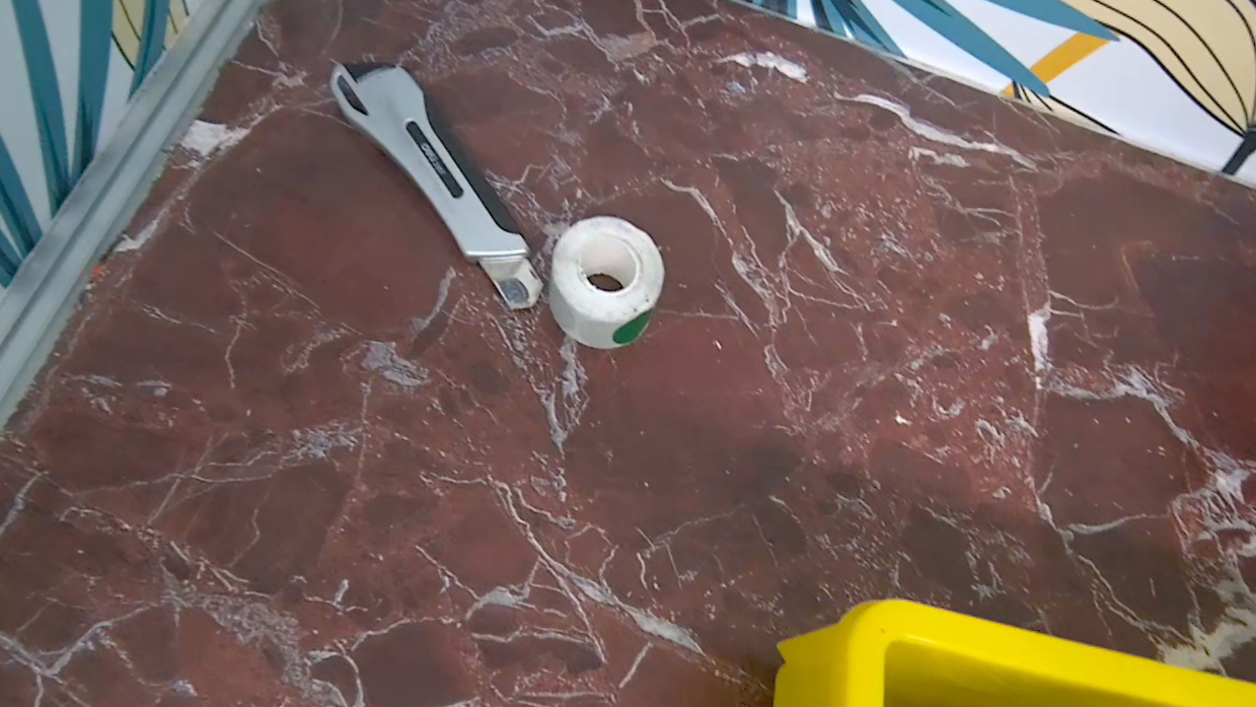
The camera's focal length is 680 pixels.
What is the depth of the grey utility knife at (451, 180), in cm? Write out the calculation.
Real size ≈ 15.1 cm
Edges: (351, 64), (542, 286)
Size in the image = √((542 - 351)² + (286 - 64)²) = 293 px
Depth = focal length · real size / size in the image = 680 · 15.1 / 293 = 35.0 cm
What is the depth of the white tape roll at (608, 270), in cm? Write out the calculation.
Real size ≈ 6.0 cm
Edges: (599, 347), (613, 218)
Size in the image = √((613 - 599)² + (347 - 218)²) = 130 px
Depth = focal length · real size / size in the image = 680 · 6.0 / 130 = 31.4 cm
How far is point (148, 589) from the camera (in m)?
0.278
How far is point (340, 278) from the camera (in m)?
0.336
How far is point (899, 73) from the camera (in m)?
0.435
